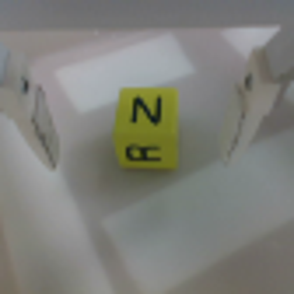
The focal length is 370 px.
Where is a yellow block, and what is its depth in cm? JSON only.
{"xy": [145, 131], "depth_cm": 19.1}
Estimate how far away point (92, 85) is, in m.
0.268
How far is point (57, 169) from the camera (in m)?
0.225
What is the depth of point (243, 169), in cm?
22.5
